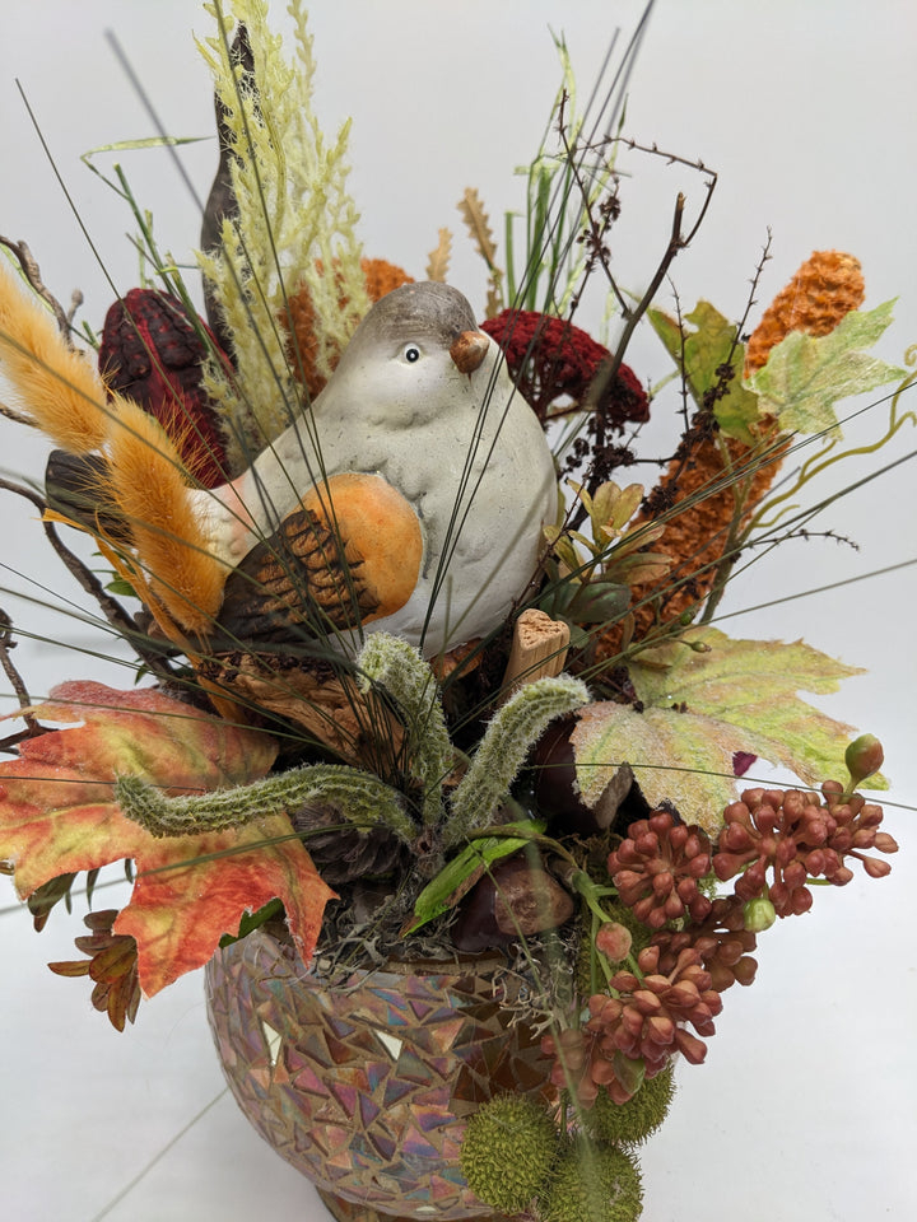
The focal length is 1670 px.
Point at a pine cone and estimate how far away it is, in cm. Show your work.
Pixel: (347, 845)
Edges: (291, 821), (404, 868)
Apparent span = sqrt((404 - 291)^2 + (868 - 821)^2) = 122 px
Physical span: about 4.1 cm
Distance = focal length * physical span / apparent span = 1670 * 4.1 / 122 = 56.1 cm
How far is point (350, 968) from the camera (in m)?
0.559
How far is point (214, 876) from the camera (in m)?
0.533
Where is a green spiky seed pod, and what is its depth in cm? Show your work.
Pixel: (508, 1151)
Edges: (497, 1208), (520, 1096)
Apparent span = sqrt((520 - 497)^2 + (1208 - 1096)^2) = 114 px
Physical span: about 3.8 cm
Distance = focal length * physical span / apparent span = 1670 * 3.8 / 114 = 55.7 cm
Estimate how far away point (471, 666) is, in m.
0.612
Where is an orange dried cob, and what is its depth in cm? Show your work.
Pixel: (704, 461)
Edges: (609, 656), (838, 251)
Apparent span = sqrt((838 - 609)^2 + (656 - 251)^2) = 465 px
Physical span: about 17.4 cm
Distance = focal length * physical span / apparent span = 1670 * 17.4 / 465 = 62.5 cm
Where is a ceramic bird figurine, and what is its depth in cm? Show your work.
Pixel: (390, 491)
Edges: (257, 642), (502, 362)
Apparent span = sqrt((502 - 257)^2 + (642 - 362)^2) = 372 px
Physical span: about 12.7 cm
Distance = focal length * physical span / apparent span = 1670 * 12.7 / 372 = 57.0 cm
